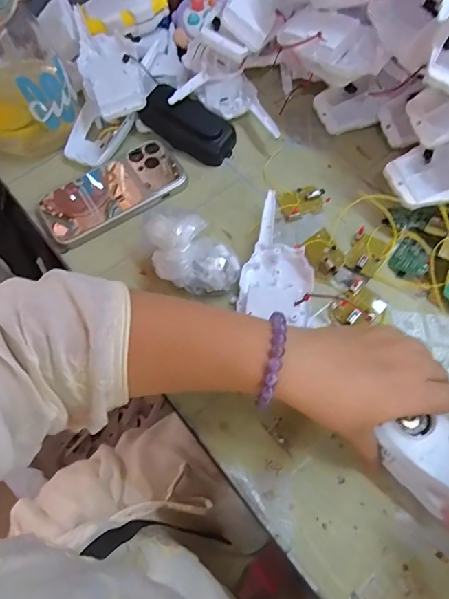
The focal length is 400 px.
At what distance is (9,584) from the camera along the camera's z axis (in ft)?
0.703

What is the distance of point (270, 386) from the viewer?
0.749ft

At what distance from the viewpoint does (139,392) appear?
0.278 m

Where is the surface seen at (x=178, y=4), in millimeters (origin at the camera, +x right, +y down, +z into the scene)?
(-57, -366, 506)

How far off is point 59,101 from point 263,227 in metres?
0.251

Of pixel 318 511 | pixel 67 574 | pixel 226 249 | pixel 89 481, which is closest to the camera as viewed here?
pixel 67 574

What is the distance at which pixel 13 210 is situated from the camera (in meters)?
0.573

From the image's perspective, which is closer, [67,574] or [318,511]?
[67,574]

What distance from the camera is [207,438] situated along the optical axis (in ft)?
1.020

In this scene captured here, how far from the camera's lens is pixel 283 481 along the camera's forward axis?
29.7 cm

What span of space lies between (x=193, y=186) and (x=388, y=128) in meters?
0.211

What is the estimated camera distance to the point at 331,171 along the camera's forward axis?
427 mm

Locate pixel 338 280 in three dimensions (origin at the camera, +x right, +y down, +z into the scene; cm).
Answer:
(10.7, -1.8, 36.9)

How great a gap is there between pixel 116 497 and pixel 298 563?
206mm

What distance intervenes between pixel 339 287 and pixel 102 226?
0.789ft

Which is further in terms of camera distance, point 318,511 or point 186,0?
point 186,0

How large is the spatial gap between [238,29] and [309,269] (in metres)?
0.254

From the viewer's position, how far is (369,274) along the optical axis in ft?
1.200

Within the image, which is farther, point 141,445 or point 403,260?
point 141,445

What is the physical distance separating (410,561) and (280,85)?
48.1 cm

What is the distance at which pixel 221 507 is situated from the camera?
41.5cm

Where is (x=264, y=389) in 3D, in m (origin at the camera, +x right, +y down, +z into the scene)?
(0.023, 0.053, 0.230)

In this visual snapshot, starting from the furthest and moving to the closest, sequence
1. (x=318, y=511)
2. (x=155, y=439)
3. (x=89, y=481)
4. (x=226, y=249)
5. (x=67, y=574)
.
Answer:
(x=155, y=439) > (x=89, y=481) > (x=226, y=249) > (x=318, y=511) > (x=67, y=574)
